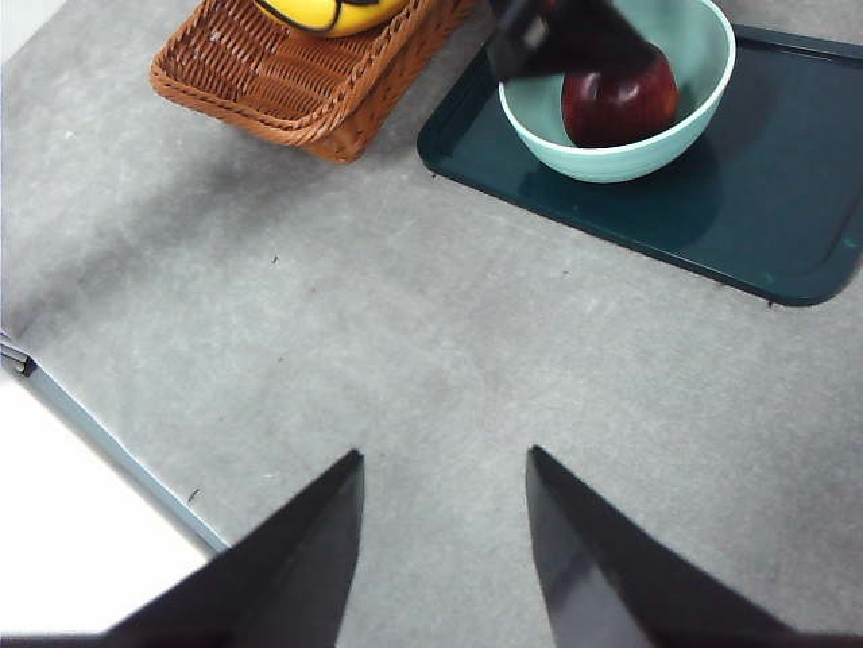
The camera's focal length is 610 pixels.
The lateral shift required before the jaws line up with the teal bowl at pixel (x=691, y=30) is 13.5 cm right.
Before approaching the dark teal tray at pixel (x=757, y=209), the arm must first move 16.5 cm right and 1.1 cm up.
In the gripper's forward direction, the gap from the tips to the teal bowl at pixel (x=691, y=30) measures 26.2 cm.
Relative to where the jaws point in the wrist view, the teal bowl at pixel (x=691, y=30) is 10.0 cm up.
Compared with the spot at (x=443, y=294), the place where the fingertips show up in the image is lower.
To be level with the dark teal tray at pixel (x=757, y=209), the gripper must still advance 21.7 cm.
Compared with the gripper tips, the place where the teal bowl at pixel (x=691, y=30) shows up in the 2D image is higher.
